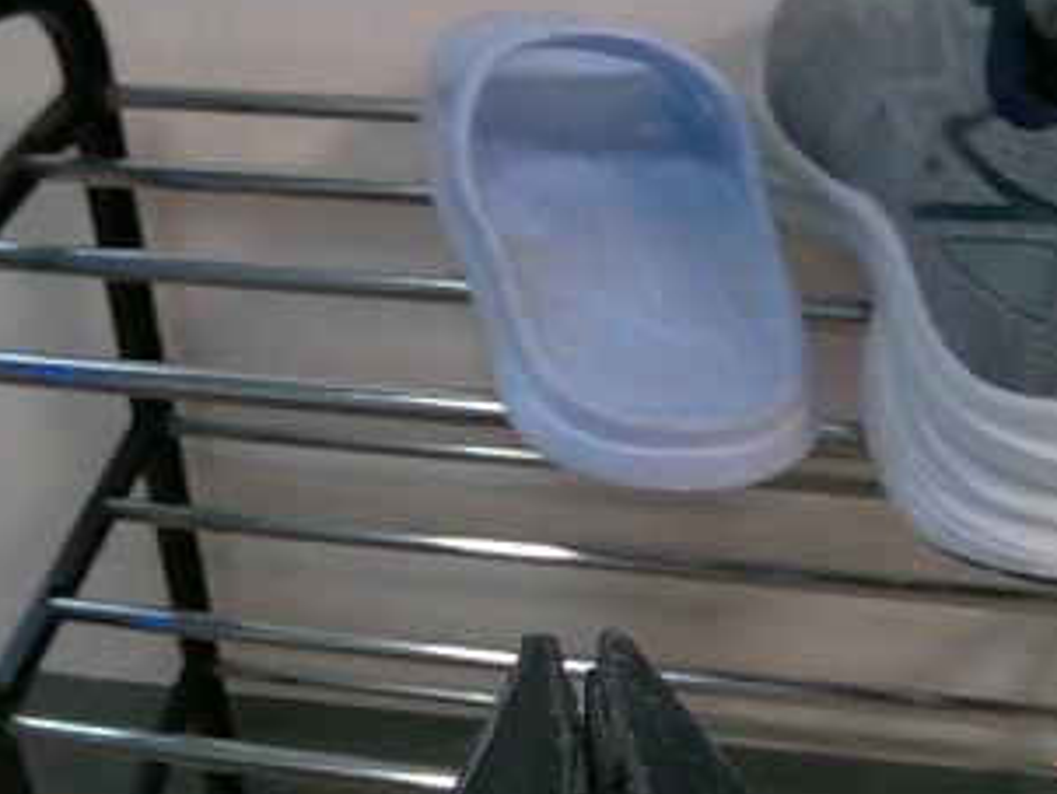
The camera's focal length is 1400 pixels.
> Before the grasp: does the slipper fit within a 6.6 centimetres grip aperture?
Nope.
> The slipper at (x=600, y=204) to the sneaker at (x=1044, y=152), how far? Give it in centimetres. Reply in plain English.
Close to 16.2 centimetres.
> Say the depth of the sneaker at (x=1044, y=152). Give it in centimetres. Reply in plain English.
Roughly 27.4 centimetres from the viewpoint.
